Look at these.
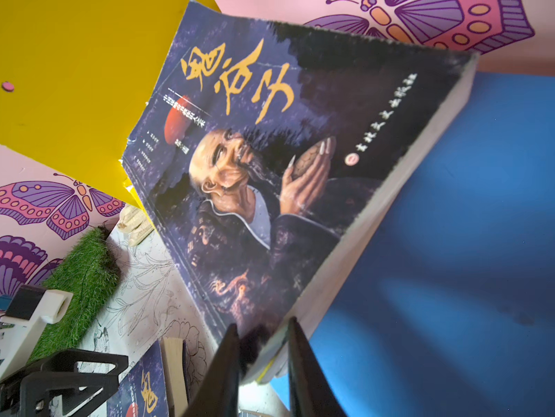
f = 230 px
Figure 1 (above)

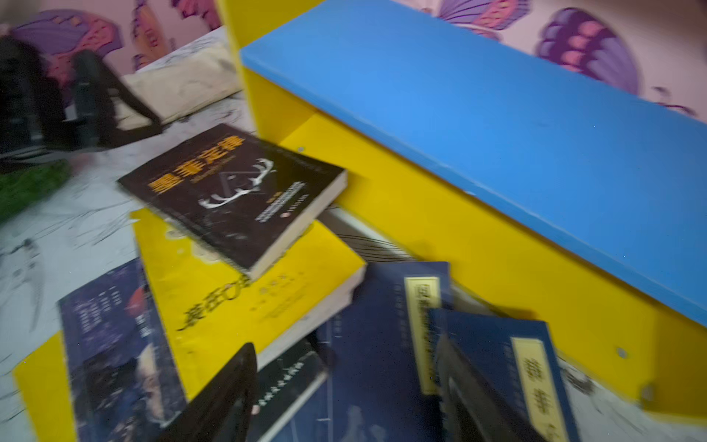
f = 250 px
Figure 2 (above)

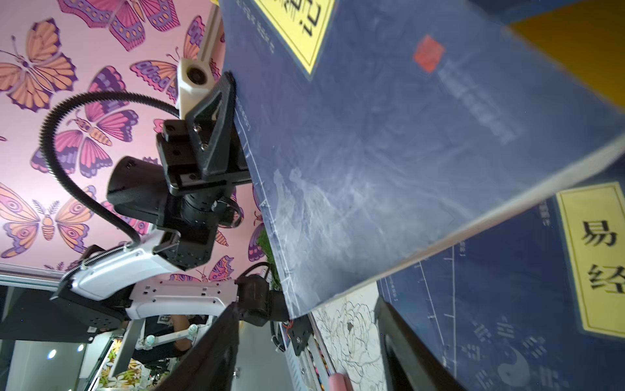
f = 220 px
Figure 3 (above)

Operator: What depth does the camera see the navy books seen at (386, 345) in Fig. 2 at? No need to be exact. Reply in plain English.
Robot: The camera is 0.22m from the navy books seen at (386, 345) in Fig. 2.
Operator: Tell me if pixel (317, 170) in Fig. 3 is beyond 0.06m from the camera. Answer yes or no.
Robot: Yes.
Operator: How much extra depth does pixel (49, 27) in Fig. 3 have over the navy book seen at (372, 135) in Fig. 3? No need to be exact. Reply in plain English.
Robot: The gap is 0.45m.
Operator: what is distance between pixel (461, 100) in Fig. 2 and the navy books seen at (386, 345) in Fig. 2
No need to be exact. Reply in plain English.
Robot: Straight line: 0.21m.
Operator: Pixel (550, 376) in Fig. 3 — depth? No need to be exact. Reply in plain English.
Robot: Its depth is about 0.14m.
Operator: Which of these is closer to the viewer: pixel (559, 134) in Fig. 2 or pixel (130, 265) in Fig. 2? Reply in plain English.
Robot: It's pixel (559, 134) in Fig. 2.
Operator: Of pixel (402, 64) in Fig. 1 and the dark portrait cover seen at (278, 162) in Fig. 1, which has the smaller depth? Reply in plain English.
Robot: The closer one is pixel (402, 64) in Fig. 1.
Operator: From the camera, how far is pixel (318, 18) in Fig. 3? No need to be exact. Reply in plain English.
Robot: It's 0.09m away.
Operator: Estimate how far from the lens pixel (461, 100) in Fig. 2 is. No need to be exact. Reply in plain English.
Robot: Estimated at 0.22m.
